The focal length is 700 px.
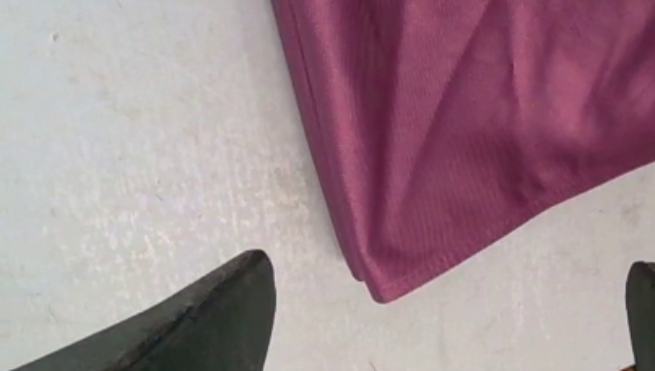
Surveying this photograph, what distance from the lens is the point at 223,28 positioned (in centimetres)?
23.1

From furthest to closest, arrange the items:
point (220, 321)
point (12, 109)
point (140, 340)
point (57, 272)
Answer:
point (57, 272) > point (12, 109) > point (220, 321) > point (140, 340)

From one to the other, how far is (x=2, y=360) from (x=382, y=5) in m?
0.17

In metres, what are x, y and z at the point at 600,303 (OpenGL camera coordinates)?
(0.144, -0.063, -0.350)

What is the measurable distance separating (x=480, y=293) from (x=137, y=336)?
234mm

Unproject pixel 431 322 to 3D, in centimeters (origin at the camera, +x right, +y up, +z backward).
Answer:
(4.8, -6.2, -31.2)

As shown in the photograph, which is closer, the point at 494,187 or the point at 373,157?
the point at 373,157

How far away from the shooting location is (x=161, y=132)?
238 mm

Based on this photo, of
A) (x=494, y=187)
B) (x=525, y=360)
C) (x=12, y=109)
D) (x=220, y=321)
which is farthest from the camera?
(x=525, y=360)

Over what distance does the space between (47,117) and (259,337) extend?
4.54 inches

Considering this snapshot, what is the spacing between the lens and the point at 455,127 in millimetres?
273

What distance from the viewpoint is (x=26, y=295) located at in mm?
244

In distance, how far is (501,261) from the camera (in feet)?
1.03

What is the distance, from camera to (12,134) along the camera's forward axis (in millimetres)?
224

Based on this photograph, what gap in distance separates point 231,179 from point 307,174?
0.091 feet

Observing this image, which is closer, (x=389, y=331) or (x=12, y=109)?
(x=12, y=109)

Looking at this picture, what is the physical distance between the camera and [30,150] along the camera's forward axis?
22.7cm

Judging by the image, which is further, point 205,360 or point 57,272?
point 57,272

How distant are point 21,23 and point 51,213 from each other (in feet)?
0.19

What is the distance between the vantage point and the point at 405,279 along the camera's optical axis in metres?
0.27

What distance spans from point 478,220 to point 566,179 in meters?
0.05

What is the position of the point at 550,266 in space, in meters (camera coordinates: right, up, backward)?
(0.108, -0.039, -0.325)

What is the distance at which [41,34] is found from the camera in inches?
8.49
